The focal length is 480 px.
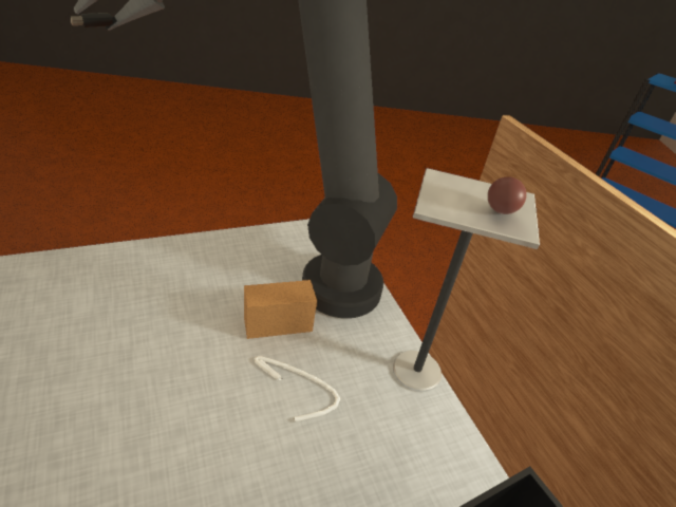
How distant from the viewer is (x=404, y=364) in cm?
72.2

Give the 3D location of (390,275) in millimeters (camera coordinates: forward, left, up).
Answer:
(2042, -222, -92)

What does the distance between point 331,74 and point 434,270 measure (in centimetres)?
160.0

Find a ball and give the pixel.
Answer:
(506, 195)

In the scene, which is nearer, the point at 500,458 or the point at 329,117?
the point at 329,117

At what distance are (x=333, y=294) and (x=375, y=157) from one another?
0.771 feet

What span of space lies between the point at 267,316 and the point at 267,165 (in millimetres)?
2028

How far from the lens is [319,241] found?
722 millimetres

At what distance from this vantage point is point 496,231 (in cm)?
49.3

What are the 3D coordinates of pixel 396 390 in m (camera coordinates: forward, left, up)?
(0.694, -0.085, -0.198)

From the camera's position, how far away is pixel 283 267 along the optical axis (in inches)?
34.30

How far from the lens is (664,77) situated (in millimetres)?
1922

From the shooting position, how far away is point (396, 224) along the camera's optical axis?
234.4 cm

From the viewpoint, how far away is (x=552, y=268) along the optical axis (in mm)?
957

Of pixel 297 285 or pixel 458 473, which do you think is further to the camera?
pixel 297 285

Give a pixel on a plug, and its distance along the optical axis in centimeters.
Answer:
(92, 19), 71.3 centimeters

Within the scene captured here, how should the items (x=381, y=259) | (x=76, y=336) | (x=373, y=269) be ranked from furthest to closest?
(x=381, y=259)
(x=373, y=269)
(x=76, y=336)

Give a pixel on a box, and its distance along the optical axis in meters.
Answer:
(279,308), 0.708 meters

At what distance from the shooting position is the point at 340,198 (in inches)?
26.95

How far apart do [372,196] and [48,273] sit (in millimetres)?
546
